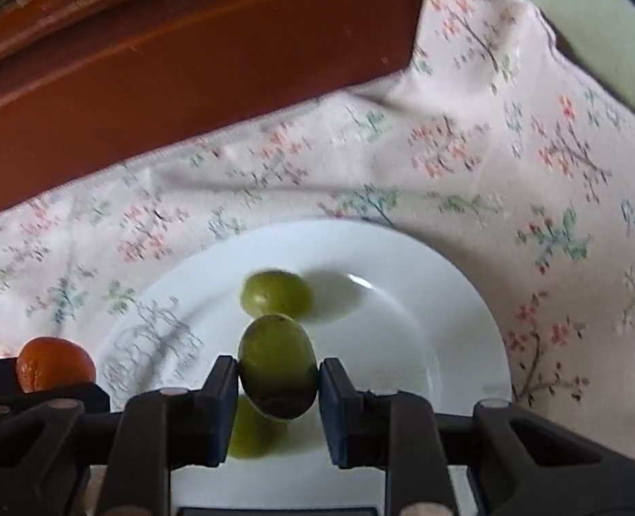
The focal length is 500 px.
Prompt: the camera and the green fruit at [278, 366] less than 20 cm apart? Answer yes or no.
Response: yes

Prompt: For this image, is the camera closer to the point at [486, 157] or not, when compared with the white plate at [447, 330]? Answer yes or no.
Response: no

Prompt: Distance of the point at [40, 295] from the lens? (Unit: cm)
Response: The camera is 32.0 cm from the point at [40, 295].

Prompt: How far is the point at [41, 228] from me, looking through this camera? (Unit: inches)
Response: I'd estimate 14.4 in.

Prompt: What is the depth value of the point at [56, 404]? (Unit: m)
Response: It's about 0.087 m away.

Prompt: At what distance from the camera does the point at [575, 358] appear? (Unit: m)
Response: Roughly 0.210 m.

